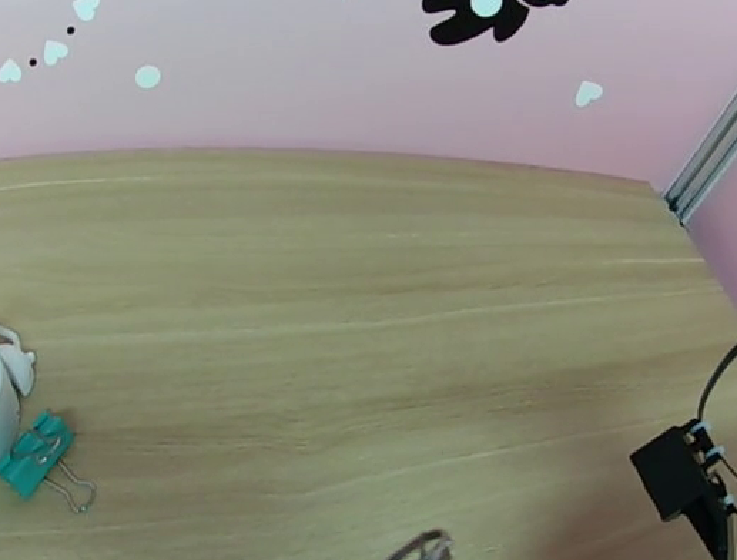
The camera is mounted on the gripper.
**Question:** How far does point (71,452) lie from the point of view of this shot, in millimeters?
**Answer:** 313 millimeters

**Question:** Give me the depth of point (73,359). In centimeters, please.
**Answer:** 35.4 centimeters

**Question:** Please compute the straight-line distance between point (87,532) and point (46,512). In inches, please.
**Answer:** 1.1 inches

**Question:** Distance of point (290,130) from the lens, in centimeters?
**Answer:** 55.6 centimeters

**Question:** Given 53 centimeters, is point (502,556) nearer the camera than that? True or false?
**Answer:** True

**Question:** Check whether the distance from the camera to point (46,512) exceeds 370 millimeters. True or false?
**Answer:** False

